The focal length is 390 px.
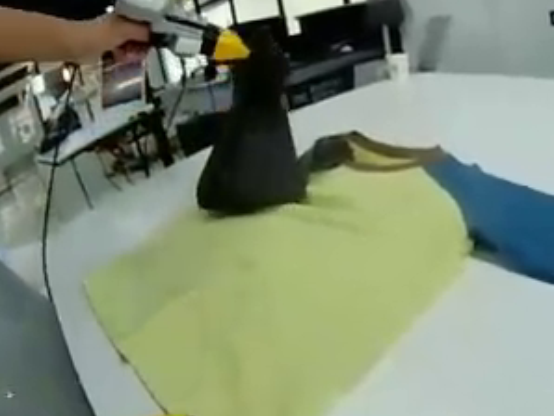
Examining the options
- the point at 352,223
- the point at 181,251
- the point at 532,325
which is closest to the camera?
the point at 532,325

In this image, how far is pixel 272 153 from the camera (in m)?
0.46

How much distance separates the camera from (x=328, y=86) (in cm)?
253.2

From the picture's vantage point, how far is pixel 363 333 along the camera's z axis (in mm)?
243

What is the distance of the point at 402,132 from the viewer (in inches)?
24.29

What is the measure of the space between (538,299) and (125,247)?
0.47 meters

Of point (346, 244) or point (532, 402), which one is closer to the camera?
point (532, 402)

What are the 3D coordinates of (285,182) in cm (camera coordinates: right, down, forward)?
(0.9, -2.9, 45.2)

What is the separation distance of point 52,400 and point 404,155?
0.48m

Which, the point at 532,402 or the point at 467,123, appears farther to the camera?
the point at 467,123

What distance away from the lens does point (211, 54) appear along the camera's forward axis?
448 millimetres

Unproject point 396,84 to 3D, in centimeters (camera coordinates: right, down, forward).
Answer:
(33.2, -36.6, 106.7)

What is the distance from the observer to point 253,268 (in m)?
0.35

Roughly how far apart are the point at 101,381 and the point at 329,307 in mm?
195

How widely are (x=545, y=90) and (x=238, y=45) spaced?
71.7 cm

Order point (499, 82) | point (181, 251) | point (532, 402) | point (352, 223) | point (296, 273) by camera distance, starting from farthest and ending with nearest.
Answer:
point (499, 82)
point (181, 251)
point (352, 223)
point (296, 273)
point (532, 402)

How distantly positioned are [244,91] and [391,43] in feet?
8.39

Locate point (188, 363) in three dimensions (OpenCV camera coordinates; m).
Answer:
(-0.068, 0.108, 0.264)

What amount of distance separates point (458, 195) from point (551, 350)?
0.21 metres

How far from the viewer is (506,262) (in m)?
0.26

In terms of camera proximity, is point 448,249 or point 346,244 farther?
point 346,244

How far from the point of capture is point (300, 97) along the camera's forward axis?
2.47 m

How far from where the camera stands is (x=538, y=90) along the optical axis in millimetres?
748
